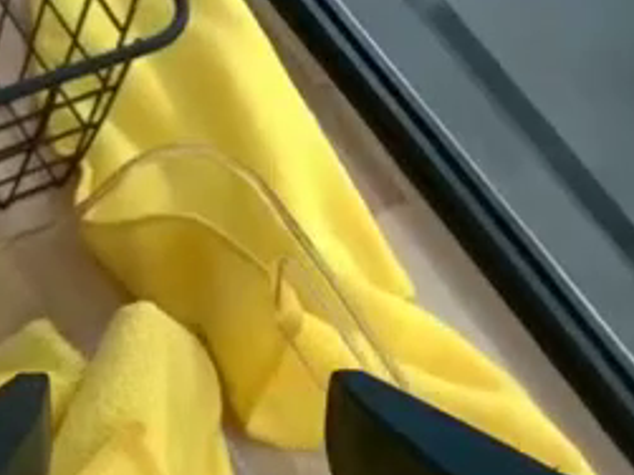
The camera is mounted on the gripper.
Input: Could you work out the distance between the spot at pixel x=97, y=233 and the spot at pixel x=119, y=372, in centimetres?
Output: 9.6 cm
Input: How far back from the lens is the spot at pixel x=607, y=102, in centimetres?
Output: 191.2 cm
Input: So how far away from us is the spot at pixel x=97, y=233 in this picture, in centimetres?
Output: 32.1 cm
